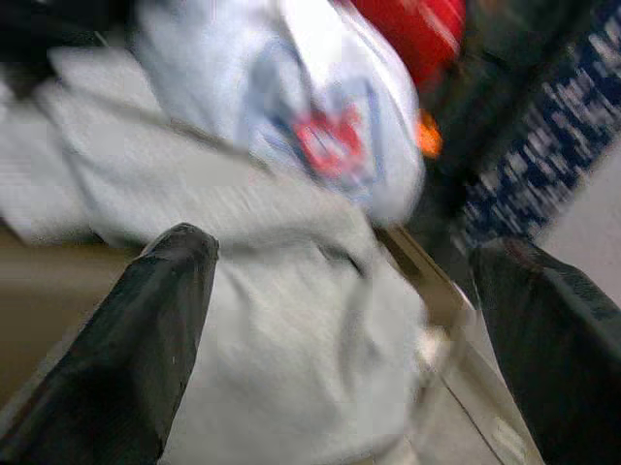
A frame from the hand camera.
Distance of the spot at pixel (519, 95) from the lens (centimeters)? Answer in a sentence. Looking through the camera, the spot at pixel (519, 95) is about 86.3 centimeters away.
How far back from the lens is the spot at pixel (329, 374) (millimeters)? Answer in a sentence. The camera sees the spot at pixel (329, 374) at a depth of 248 millimeters.
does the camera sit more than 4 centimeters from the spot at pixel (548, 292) Yes
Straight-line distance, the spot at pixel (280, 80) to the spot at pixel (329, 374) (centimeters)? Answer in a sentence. The direct distance between the spot at pixel (280, 80) and the spot at pixel (329, 374) works out to 22.8 centimeters.
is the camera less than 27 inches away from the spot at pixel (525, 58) No
